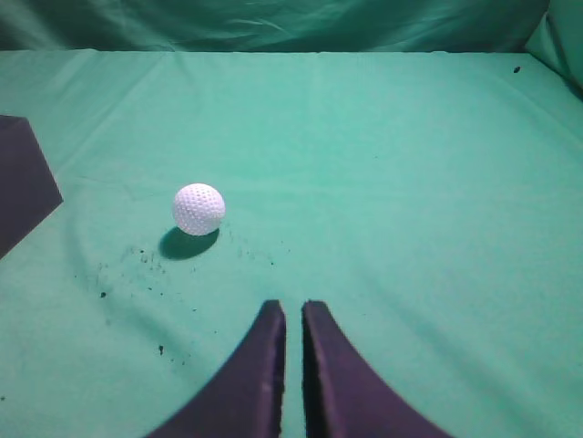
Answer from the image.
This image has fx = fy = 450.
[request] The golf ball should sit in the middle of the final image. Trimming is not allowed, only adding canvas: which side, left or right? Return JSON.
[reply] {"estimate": "left"}
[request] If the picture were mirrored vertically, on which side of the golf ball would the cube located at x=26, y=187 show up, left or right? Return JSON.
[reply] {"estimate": "left"}
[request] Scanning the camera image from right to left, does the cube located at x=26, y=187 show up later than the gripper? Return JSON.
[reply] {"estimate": "yes"}
